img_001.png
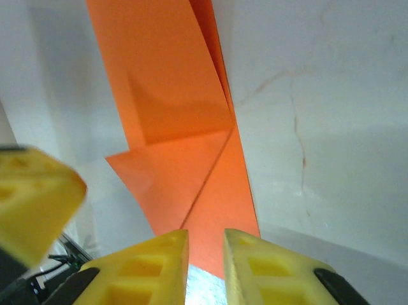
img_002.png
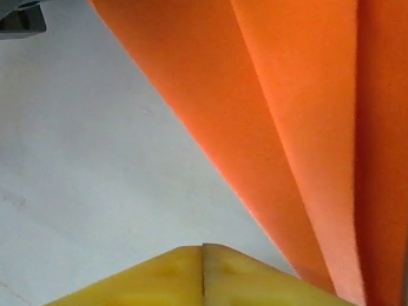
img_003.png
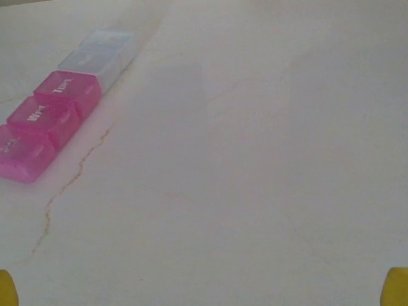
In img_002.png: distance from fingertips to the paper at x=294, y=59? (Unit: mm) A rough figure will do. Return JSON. {"answer_mm": 48}
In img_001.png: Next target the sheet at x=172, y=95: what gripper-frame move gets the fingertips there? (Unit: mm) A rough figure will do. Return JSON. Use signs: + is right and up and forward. {"right_mm": -19, "up_mm": 38, "forward_mm": 71}
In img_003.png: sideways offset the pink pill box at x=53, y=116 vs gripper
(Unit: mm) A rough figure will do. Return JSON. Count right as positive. {"right_mm": -94}
